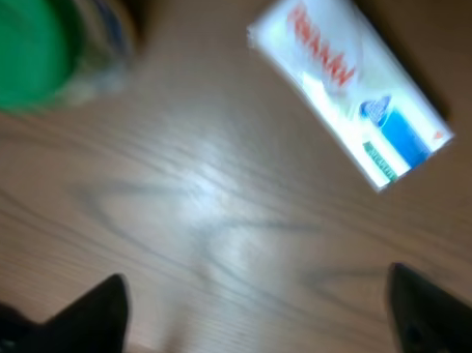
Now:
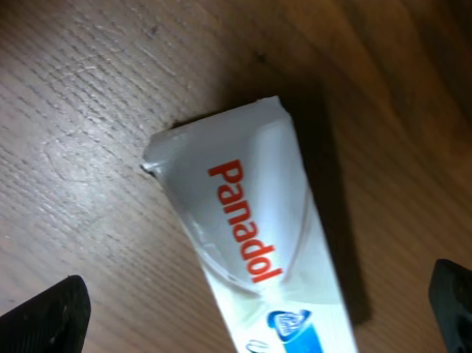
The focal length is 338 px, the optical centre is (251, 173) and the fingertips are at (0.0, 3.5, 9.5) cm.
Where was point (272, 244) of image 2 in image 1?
[341, 51]
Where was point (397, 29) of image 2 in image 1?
out of view
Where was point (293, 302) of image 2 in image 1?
[373, 92]
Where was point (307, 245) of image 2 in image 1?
[366, 45]
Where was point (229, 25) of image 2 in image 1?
out of view
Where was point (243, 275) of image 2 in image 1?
[331, 82]
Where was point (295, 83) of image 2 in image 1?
out of view
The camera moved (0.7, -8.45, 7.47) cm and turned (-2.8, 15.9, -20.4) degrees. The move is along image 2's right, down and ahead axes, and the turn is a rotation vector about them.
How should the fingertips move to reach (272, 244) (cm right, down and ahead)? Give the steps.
Same point in image 1: (341, 51)
Lens distortion: small
Without the rotation = (341, 51) rotated by (2.8, -15.9, 20.4) degrees = (286, 61)
Parallax in y = 61 - 244 = -183 px
Pixels from centre = 61 - 173 = -112 px
Depth = (focal length * move down - pixels from centre * move ahead) / parallax = (338 * (-8.45) - (-112) * 7.47) / (-183) = (-2856.1 - (-836.64)) / (-183) = -2019.46 / (-183) = 11.0 cm
Right of the camera = (x - centre x) * depth / focal length = (272 - 251) * 11.0 / 338 = 0.7 cm
Down from the camera = (y - centre y) * depth / focal length = (244 - 173) * 11.0 / 338 = 2.3 cm
From the fingertips = (right, down, depth) - fingertips = (0.7, 2.3, 11.0) - (0.0, 3.5, 9.5) = (0.7, -1.2, 1.5) cm
Would closing now pinch that exact spot? no
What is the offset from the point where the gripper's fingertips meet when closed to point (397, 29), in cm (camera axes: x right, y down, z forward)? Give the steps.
Same point in image 1: out of view, so can't triangulate
Depth by eye ~ 11.7 cm
Right of the camera = (x - centre x) * depth / focal length = (397 - 251) * 11.7 / 338 = 5.1 cm
Down from the camera = (y - centre y) * depth / focal length = (29 - 173) * 11.7 / 338 = -5.0 cm
From the fingertips = (right, down, depth) - fingertips = (5.1, -5.0, 11.7) - (0.0, 3.5, 9.5) = (5.1, -8.5, 2.2) cm
Would closing now pinch that exact spot? no
